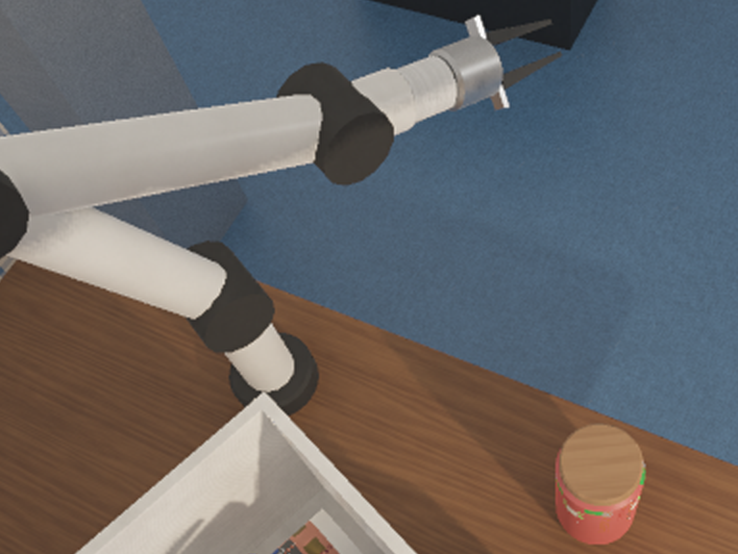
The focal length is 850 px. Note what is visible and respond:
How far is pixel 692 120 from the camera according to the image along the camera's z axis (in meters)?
1.968

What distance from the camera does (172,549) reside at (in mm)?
768

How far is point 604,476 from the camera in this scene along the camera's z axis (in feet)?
2.338

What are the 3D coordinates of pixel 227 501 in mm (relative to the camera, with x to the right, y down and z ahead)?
(-131, 208, 784)

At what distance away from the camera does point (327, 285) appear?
1925mm

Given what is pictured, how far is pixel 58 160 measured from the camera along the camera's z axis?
0.604m

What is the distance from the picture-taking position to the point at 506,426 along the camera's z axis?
905 millimetres

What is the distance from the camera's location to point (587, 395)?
166.3 cm

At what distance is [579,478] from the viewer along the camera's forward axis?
0.716 meters

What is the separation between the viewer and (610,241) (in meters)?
1.840
